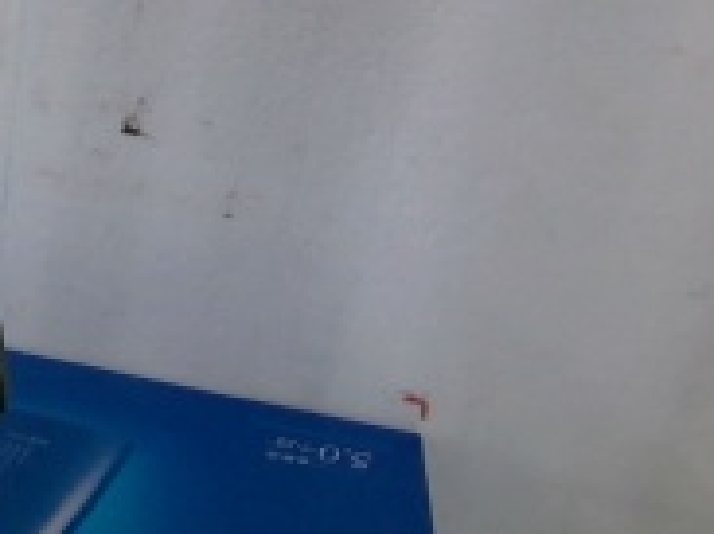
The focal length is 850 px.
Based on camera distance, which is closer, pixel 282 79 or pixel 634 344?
pixel 282 79

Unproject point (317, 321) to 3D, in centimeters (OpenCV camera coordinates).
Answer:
(-1.4, 1.8, 29.3)

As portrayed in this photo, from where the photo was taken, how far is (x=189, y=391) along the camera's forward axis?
0.971ft

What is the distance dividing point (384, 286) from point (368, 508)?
75mm

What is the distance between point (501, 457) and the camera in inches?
12.06

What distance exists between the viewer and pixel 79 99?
0.897 feet

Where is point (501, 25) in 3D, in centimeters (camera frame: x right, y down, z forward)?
(4.6, -7.7, 26.7)

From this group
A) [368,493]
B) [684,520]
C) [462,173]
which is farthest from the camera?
[684,520]

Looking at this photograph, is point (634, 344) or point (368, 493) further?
point (634, 344)

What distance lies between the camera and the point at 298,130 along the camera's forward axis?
0.906 feet

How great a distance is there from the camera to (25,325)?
294 mm

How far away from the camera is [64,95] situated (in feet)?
0.896

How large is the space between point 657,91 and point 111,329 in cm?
20.0

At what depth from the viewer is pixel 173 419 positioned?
0.904ft

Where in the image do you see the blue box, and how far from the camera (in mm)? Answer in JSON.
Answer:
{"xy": [243, 528], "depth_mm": 227}

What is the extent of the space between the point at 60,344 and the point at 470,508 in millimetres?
157

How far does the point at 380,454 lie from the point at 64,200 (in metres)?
0.135

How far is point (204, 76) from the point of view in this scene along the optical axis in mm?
271
